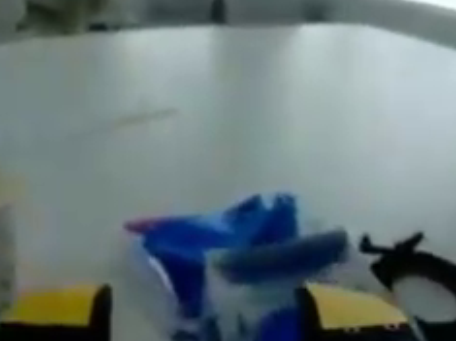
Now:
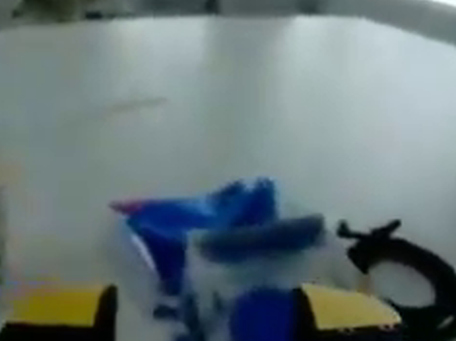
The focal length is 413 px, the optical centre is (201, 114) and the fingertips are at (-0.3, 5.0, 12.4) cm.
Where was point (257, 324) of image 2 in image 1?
out of view
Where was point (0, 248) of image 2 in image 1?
[9, 273]
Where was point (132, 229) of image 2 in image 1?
[149, 251]
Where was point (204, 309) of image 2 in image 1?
[227, 333]
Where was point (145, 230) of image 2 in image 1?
[162, 251]
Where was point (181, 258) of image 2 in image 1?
[200, 279]
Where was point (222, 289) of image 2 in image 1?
[245, 312]
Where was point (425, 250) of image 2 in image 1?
[450, 264]
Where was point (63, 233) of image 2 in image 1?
[72, 252]
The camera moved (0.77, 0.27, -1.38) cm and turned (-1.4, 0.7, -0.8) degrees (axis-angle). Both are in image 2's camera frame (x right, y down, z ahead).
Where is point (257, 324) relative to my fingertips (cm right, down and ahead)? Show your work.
Same point in image 1: out of view, so can't triangulate
Depth ~ 21.8 cm
Right of the camera ~ 3.3 cm
Down from the camera ~ 12.3 cm
From the fingertips = (right, down, depth) - fingertips = (3.3, 12.3, 21.8) - (-0.3, 5.0, 12.4) = (3.6, 7.3, 9.4) cm
Between the fingers? no
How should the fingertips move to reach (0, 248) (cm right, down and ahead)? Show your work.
Same point in image 1: (9, 273)
Lens distortion: too large to triangulate
Depth ~ 23.7 cm
Right of the camera ~ -13.1 cm
Down from the camera ~ 8.8 cm
From the fingertips = (right, down, depth) - fingertips = (-13.1, 8.8, 23.7) - (-0.3, 5.0, 12.4) = (-12.8, 3.8, 11.3) cm
Between the fingers? no
